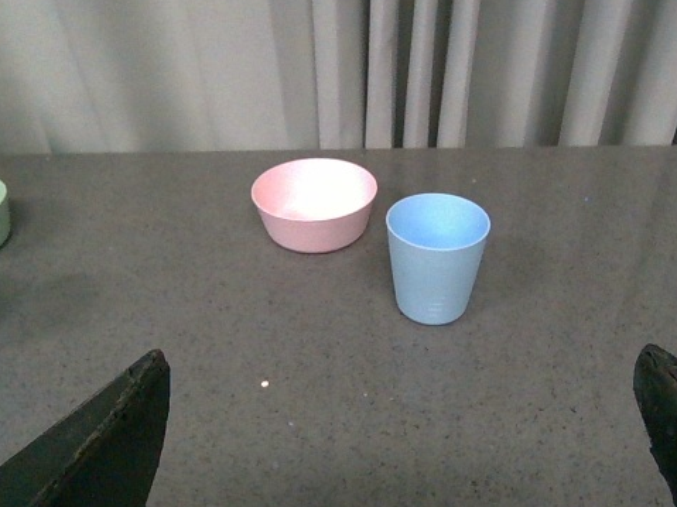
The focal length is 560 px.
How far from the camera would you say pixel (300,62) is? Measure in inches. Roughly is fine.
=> 25
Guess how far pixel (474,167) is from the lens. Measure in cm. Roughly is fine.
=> 66
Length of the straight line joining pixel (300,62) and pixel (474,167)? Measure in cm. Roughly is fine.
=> 24
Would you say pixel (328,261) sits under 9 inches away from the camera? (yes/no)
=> no
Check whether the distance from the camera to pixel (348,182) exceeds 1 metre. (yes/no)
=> no
